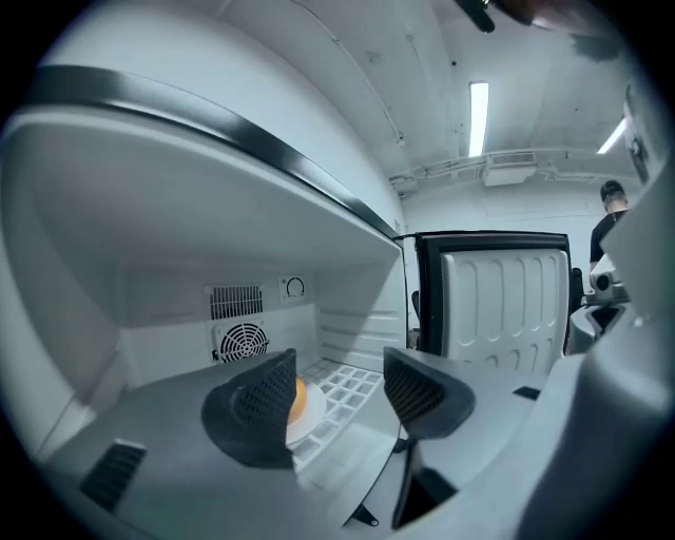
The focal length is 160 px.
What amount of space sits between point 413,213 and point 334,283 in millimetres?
3309

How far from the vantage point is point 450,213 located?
8.447ft

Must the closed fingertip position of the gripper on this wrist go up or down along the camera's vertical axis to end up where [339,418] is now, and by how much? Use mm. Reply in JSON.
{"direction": "down", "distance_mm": 143}

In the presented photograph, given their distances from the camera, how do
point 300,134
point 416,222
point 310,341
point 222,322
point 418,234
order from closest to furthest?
point 222,322, point 418,234, point 310,341, point 300,134, point 416,222

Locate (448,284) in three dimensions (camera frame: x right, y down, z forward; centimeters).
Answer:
(17.8, 2.1, 22.5)

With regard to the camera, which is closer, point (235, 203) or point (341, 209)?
point (235, 203)

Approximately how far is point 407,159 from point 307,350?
290.6 cm

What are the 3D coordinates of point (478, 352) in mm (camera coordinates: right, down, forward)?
(258, 150, 216)

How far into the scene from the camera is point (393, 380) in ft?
0.252

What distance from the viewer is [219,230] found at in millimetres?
98

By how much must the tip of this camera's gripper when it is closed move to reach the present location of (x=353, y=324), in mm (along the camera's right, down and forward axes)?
(25, 53, 199)

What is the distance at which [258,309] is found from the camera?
0.851ft

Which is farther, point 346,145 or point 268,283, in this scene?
point 346,145

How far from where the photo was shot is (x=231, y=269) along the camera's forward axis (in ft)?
0.744

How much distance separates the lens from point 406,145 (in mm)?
1939

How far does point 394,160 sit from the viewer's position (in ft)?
7.096

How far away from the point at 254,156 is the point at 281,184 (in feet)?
0.057

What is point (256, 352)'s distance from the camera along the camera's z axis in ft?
0.771

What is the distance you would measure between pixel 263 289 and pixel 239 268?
56 millimetres

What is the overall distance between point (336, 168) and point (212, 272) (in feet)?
4.553

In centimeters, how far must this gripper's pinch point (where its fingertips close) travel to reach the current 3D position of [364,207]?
12.1

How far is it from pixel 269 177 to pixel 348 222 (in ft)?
0.234

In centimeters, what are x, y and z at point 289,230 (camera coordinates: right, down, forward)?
(-3.9, -3.3, 12.3)

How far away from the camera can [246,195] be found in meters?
0.076

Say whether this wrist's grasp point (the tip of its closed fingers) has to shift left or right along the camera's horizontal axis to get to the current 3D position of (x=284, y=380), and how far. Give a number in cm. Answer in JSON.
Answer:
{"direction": "left", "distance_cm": 3.6}

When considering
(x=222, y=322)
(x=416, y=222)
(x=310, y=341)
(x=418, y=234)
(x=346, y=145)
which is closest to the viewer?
(x=222, y=322)
